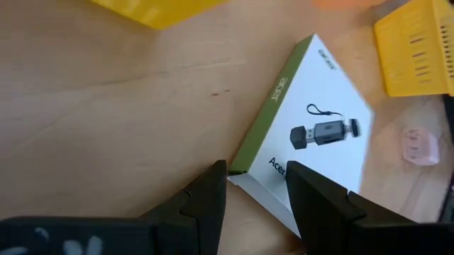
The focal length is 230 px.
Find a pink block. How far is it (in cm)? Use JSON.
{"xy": [419, 146], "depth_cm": 27.6}
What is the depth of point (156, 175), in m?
0.09
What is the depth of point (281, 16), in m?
0.16
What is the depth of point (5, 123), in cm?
6.5
